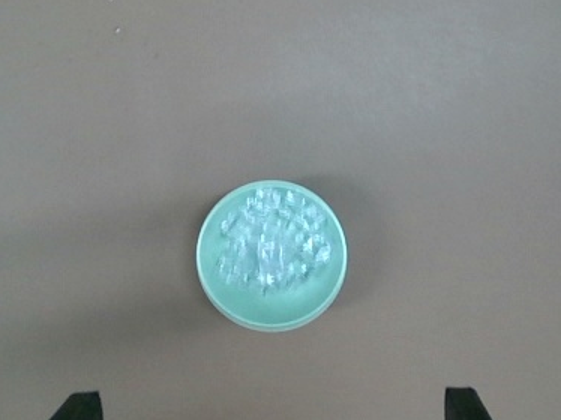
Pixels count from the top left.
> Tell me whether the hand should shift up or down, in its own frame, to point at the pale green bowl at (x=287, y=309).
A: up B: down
B
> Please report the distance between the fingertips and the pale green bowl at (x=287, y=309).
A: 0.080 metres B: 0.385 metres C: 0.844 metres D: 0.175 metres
B
